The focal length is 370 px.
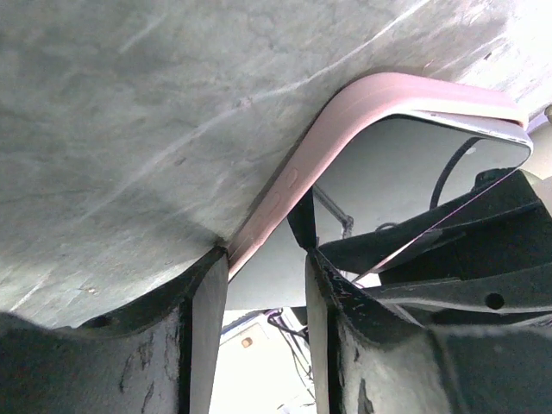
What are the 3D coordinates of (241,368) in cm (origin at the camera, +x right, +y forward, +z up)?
(-11.8, 128.4, -56.0)

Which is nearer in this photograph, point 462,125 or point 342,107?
point 342,107

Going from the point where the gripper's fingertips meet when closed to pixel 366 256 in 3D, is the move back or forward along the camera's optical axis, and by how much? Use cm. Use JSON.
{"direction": "forward", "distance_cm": 2.9}

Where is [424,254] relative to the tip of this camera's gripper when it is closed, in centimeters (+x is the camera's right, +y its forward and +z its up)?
(8.4, 4.9, -0.7)

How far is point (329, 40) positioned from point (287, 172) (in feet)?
0.154

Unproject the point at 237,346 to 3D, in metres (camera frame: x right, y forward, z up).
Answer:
(-0.128, 1.246, -0.467)

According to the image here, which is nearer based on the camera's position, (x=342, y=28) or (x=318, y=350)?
(x=342, y=28)

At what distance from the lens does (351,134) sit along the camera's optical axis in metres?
0.095

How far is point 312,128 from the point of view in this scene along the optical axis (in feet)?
0.327

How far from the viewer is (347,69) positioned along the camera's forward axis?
0.085m

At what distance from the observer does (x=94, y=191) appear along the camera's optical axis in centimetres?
6.8

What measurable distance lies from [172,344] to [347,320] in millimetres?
35

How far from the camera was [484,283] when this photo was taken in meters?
0.175

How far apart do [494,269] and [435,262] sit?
0.028 meters

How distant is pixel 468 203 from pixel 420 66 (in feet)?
0.336

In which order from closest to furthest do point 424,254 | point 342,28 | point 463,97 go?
point 342,28 < point 463,97 < point 424,254

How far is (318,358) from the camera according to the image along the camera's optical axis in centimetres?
9.5

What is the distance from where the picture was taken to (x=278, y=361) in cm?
117.8

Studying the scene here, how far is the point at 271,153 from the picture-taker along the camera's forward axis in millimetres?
101

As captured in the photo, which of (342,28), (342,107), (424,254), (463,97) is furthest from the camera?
(424,254)

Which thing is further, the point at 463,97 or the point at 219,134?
the point at 463,97

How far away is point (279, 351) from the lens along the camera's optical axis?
116.5 centimetres

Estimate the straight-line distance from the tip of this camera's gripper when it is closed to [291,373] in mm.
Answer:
1122

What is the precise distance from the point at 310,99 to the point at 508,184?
152 mm

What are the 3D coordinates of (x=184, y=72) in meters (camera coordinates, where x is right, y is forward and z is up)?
(-0.014, 0.055, 0.020)

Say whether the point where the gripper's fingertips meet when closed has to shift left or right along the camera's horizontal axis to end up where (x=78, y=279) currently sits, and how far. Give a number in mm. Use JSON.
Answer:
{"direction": "left", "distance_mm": 47}

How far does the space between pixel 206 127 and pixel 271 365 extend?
1246 millimetres
